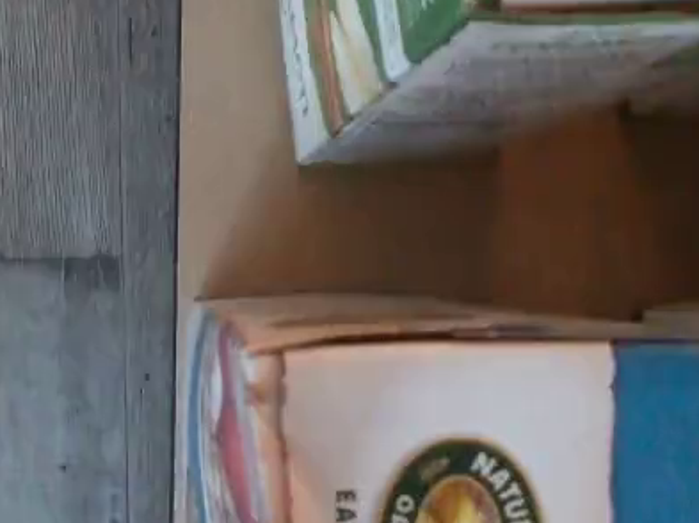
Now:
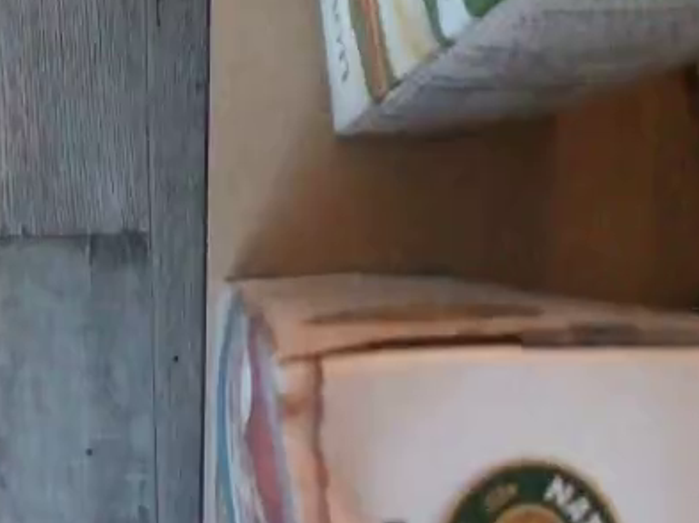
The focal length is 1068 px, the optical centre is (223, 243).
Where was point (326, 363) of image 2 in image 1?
[288, 356]
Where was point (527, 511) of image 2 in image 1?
[456, 481]
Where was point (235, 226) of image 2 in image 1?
[204, 250]
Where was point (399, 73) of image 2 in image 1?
[352, 110]
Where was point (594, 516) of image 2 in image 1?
[514, 486]
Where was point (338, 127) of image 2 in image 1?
[300, 157]
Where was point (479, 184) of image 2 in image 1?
[430, 211]
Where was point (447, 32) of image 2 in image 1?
[391, 76]
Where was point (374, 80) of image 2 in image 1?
[330, 116]
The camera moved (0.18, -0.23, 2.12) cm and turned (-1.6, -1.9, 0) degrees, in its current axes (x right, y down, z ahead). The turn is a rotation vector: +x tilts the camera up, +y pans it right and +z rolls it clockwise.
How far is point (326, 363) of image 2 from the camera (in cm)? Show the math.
In image 1: (288, 356)
Lens distortion: small
Without the rotation = (288, 356) rotated by (1.6, 1.9, 0) degrees = (323, 326)
Shift in y = 326 - 363 = -37 px
Pixels from centre = 326 - 243 = 83 px
Depth = (focal length × move down - pixels from centre × move ahead) / shift = (1068 × (-0.23) - 83 × 2.12) / (-37) = (-245.64 - 175.96) / (-37) = -421.6 / (-37) = 11.4 cm
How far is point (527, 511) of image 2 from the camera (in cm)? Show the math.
In image 1: (456, 481)
Lens distortion: small
Without the rotation = (456, 481) rotated by (1.6, 1.9, 0) degrees = (492, 452)
Shift in y = 452 - 511 = -59 px
Pixels from centre = 452 - 243 = 209 px
Depth = (focal length × move down - pixels from centre × move ahead) / shift = (1068 × (-0.23) - 209 × 2.12) / (-59) = (-245.64 - 443.08) / (-59) = -688.72 / (-59) = 11.7 cm
